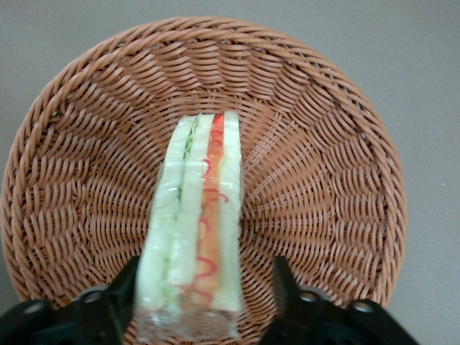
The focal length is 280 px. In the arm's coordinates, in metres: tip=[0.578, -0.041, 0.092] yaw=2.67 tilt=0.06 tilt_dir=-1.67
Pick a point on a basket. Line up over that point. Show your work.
Basket: pixel (325, 201)
Where the gripper would land: (211, 265)
Offset right in the image ≈ 0.092 m
Offset up in the image ≈ 0.020 m
Image right, in the arm's axes = (cos(yaw), sin(yaw)) = (cos(2.67), sin(2.67)) = (-0.891, 0.454)
Image up, in the arm's axes = (-sin(yaw), cos(yaw)) = (-0.454, -0.891)
Move = offset right * image right + offset up * image up = 0.092 * (-0.891, 0.454) + 0.020 * (-0.454, -0.891) = (-0.091, 0.024) m
Goal = tip + move = (0.578, -0.041) + (-0.091, 0.024) = (0.487, -0.017) m
Length of the move = sqrt((-0.091)^2 + 0.024^2) = 0.094 m
Already lined up (within 0.02 m)? 0.094 >= 0.02, so no
